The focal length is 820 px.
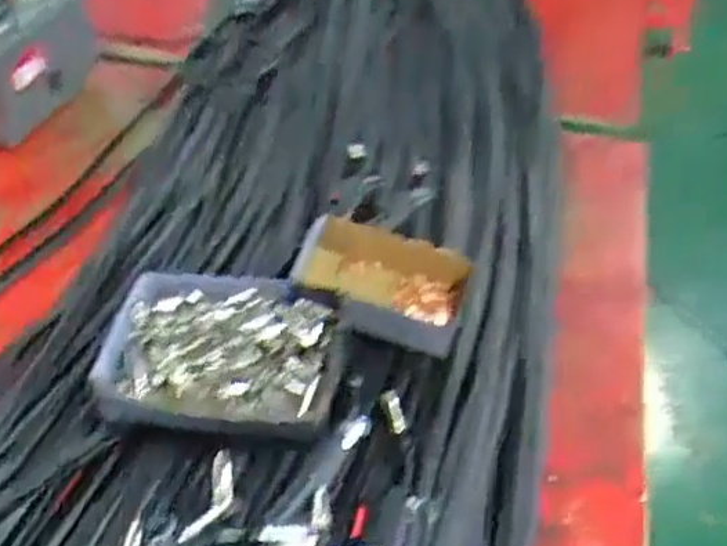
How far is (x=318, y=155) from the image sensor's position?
1.562m

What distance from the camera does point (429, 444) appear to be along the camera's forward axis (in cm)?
89.1

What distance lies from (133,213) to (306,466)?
1.825ft

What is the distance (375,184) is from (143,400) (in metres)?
0.475

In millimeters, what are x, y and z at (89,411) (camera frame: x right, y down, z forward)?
(-301, 152, 887)

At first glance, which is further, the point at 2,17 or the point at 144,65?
the point at 144,65

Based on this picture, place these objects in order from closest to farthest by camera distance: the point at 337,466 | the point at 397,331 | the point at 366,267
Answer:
the point at 337,466 → the point at 397,331 → the point at 366,267

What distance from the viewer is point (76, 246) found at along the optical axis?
109.8 cm

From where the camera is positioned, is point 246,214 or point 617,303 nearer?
point 617,303

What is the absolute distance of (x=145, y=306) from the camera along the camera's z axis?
93.6 centimetres

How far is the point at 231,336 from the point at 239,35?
3.777 feet

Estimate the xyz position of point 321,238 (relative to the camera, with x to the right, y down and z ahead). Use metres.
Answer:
(-0.053, -0.043, 1.023)

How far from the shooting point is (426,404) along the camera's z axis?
2.988 ft

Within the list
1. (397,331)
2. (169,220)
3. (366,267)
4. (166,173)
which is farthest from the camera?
(166,173)

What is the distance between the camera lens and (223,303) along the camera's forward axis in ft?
3.041

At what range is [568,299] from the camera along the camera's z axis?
123.7 cm

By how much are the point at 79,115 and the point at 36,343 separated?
0.470 metres

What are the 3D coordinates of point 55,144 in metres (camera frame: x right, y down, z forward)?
(-0.518, -0.216, 1.344)

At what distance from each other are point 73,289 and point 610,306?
777 millimetres

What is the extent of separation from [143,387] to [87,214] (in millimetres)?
394

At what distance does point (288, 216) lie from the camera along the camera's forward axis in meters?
1.653

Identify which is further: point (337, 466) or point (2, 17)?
point (2, 17)

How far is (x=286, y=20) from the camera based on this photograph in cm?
180.6
